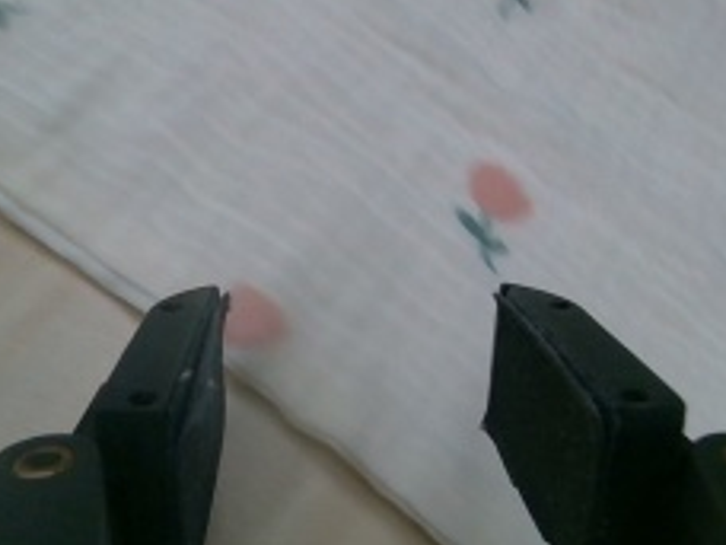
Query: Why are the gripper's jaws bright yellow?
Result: The gripper's jaws are not yellow; they are black.
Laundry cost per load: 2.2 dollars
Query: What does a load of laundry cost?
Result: 2.2 dollars
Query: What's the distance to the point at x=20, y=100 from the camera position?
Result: about 14.8 centimetres
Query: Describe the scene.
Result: Two dark gripper jaws reach in from the bottom of the view over a thin white cloth printed with pink flower-like shapes and green leaves. The cloth's edge runs diagonally across the lower left, with a plain beige surface beyond it. The image is somewhat blurry.
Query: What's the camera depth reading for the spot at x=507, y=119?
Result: about 18.8 centimetres
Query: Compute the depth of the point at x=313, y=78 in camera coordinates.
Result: about 17.6 centimetres
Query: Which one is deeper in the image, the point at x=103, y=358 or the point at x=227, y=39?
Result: the point at x=227, y=39
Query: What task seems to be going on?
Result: Probably handling or folding a cloth
